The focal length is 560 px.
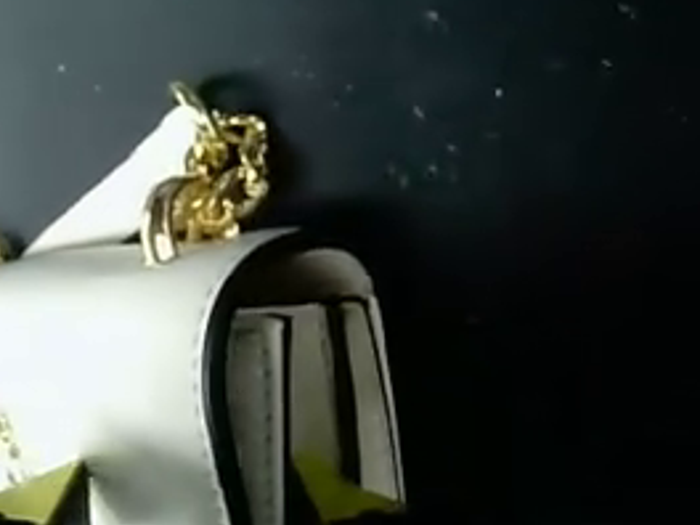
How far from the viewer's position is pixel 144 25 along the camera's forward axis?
129 millimetres

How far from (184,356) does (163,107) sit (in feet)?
0.23

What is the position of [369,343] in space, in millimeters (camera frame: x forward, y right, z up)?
(101, 4, -14)

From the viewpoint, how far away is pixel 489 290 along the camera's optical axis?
95 millimetres

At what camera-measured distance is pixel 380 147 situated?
0.10 m

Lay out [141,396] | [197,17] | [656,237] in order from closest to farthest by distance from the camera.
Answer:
1. [656,237]
2. [141,396]
3. [197,17]

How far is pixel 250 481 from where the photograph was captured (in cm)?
9.2

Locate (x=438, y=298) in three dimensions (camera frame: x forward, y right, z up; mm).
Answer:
(101, 16, -6)

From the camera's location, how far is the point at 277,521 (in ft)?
0.30

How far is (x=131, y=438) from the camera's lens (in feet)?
0.33

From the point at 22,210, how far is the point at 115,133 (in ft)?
0.26

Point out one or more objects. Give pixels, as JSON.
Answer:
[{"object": "gold chain", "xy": [210, 184]}]

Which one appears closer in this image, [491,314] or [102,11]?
[491,314]

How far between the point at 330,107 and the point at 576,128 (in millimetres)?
47

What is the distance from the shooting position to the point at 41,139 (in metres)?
0.17

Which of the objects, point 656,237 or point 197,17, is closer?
point 656,237

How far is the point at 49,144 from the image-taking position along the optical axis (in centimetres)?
16.8

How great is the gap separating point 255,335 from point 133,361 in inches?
1.00
